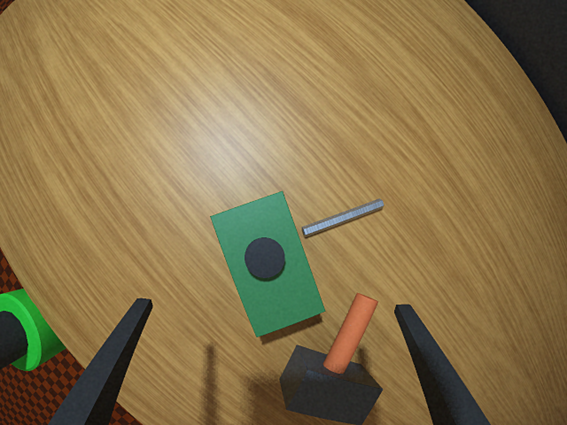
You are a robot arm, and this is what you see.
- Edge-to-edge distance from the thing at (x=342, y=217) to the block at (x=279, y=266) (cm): 1
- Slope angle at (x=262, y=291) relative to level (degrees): 0
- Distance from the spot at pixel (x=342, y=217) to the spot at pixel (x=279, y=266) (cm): 9
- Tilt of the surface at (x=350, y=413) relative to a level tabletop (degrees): 0
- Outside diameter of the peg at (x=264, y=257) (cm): 3
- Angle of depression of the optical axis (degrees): 83
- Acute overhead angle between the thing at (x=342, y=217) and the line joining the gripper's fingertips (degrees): 21
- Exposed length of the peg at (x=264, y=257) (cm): 1
